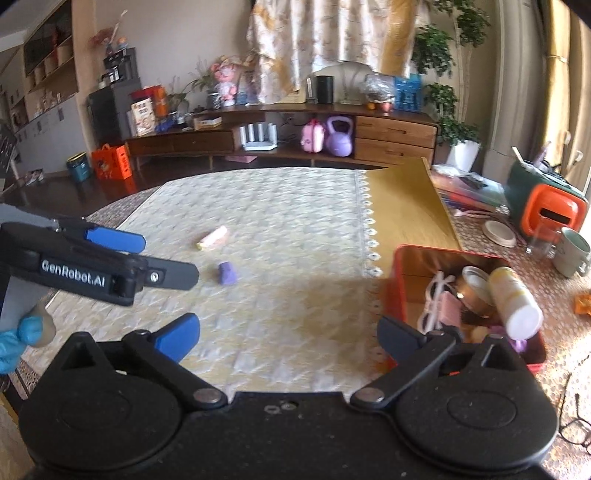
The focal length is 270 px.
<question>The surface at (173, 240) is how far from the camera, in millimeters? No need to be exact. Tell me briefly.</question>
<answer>482 mm.</answer>
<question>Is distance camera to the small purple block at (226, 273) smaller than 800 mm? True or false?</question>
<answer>True.</answer>
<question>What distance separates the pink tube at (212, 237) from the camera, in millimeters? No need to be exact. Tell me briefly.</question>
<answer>Roughly 462 mm.</answer>
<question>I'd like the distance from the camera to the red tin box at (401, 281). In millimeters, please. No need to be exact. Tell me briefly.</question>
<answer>Depth: 288 mm.</answer>
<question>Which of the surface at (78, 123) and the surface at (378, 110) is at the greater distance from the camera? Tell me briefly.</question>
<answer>That would be the surface at (78, 123).</answer>
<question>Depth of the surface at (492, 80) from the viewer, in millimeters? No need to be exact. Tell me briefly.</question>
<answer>Looks like 1131 mm.</answer>
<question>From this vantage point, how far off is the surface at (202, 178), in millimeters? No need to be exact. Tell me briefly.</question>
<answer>About 707 mm.</answer>
